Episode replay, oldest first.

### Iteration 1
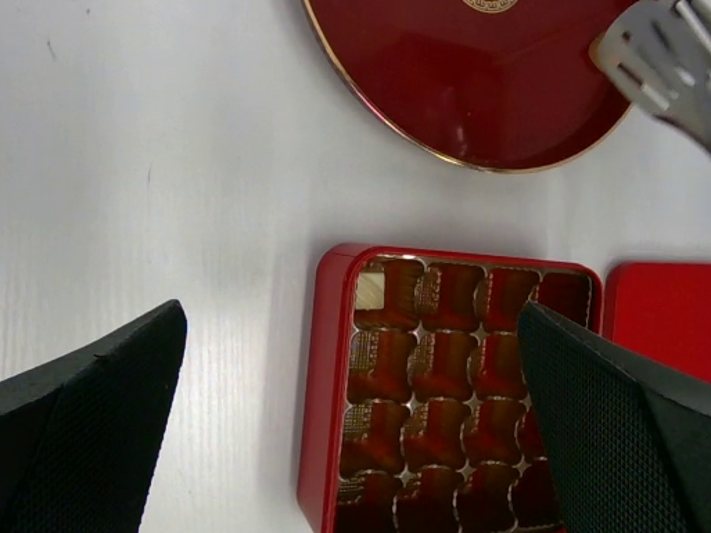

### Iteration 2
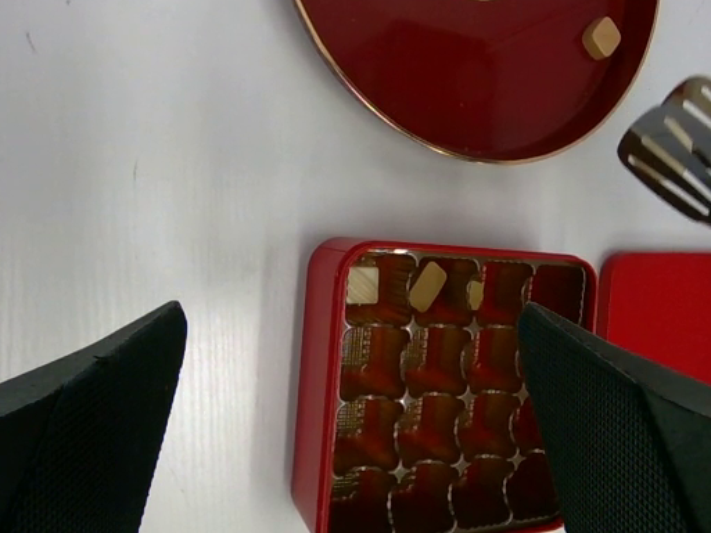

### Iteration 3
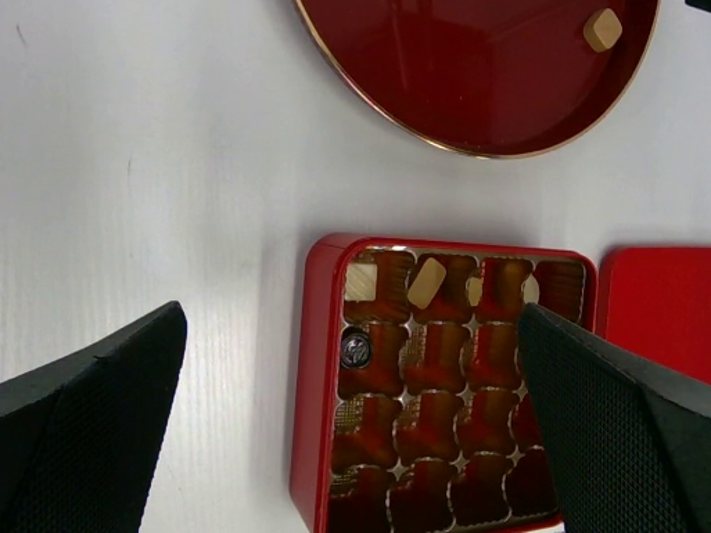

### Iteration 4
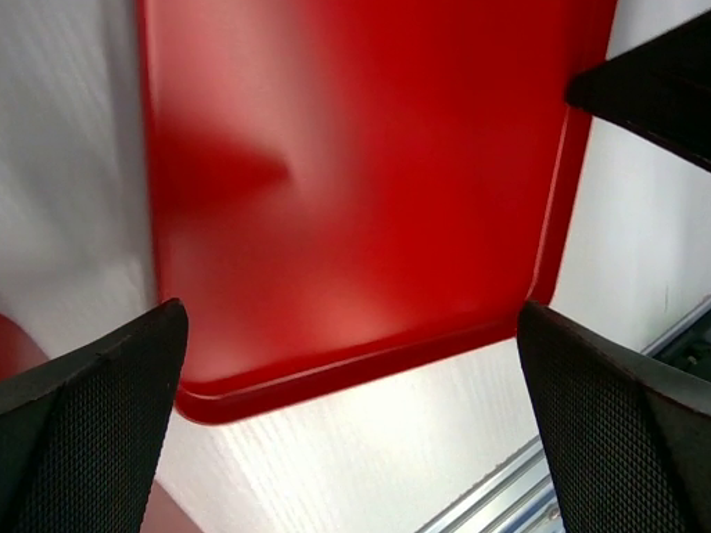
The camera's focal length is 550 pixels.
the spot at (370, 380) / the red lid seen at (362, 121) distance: 0.108 m
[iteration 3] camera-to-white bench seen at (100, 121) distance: 0.286 m
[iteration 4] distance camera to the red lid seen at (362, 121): 0.188 m
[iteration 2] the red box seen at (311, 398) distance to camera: 0.322 m
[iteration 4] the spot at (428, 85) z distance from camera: 0.196 m
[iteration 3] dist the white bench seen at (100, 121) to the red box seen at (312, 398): 0.190 m
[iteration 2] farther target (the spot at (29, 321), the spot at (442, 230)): The spot at (442, 230)
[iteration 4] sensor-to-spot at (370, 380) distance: 0.232 m
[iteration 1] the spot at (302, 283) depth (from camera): 0.342 m
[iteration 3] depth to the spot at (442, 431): 0.357 m
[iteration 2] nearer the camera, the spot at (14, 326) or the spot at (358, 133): The spot at (14, 326)
